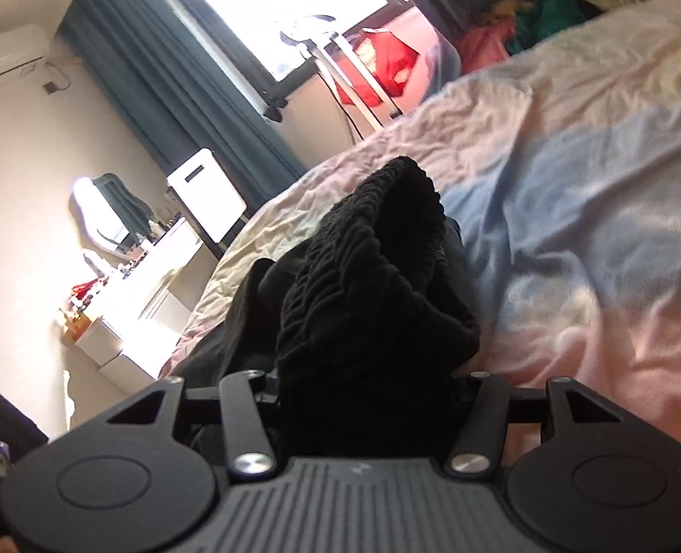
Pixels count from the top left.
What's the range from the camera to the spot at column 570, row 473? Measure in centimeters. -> 4.7 centimetres.
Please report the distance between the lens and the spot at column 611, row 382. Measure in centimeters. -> 14.5 centimetres.
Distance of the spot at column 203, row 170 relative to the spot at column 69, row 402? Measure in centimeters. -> 117.0 centimetres.
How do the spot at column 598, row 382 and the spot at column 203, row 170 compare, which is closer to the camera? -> The spot at column 598, row 382.
